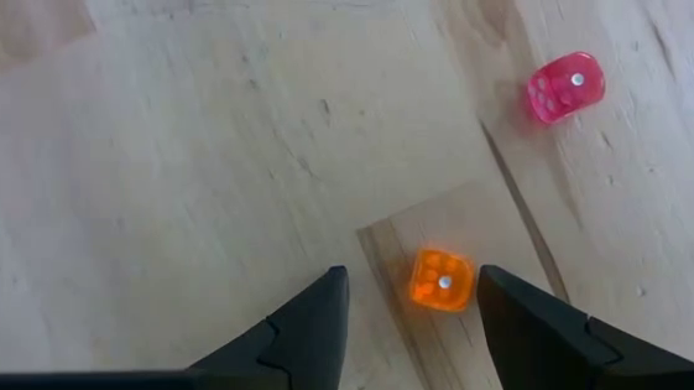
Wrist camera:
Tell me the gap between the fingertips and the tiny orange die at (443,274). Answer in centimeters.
0.7 centimeters.
